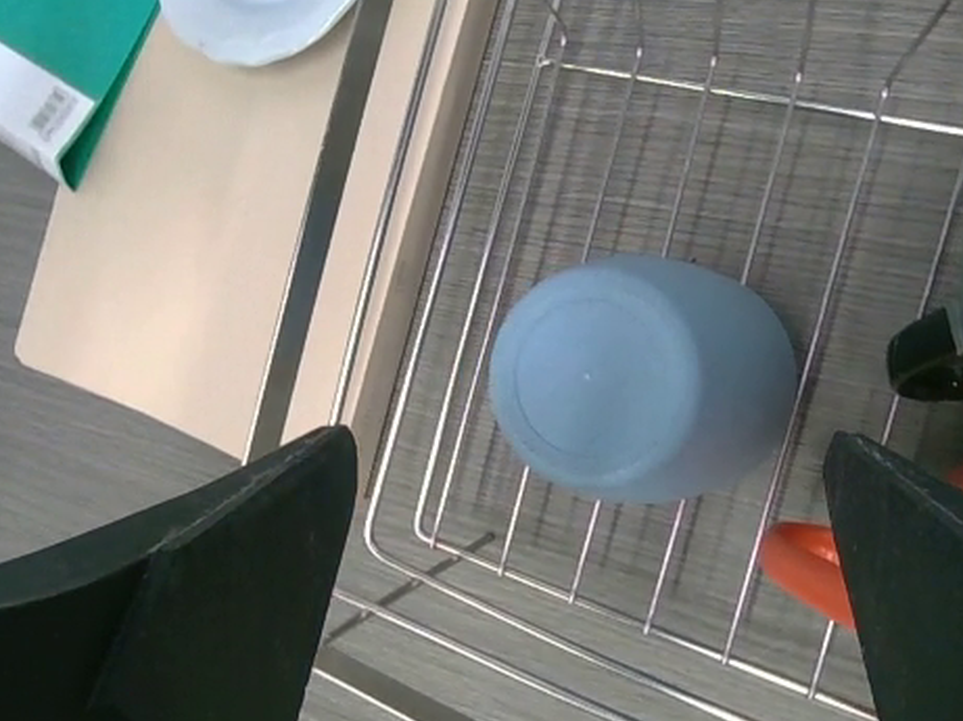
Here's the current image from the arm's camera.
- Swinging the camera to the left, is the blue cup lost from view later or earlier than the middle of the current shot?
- earlier
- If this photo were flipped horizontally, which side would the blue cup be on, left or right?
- left
